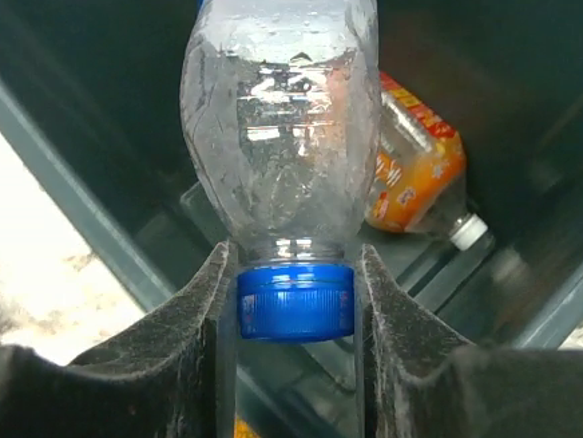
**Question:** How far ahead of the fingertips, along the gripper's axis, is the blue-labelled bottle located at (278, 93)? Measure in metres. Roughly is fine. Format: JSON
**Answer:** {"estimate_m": 0.02}

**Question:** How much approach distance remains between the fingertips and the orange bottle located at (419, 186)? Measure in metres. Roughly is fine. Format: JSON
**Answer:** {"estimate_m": 0.20}

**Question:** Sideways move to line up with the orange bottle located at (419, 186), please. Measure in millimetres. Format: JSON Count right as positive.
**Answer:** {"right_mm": 83}

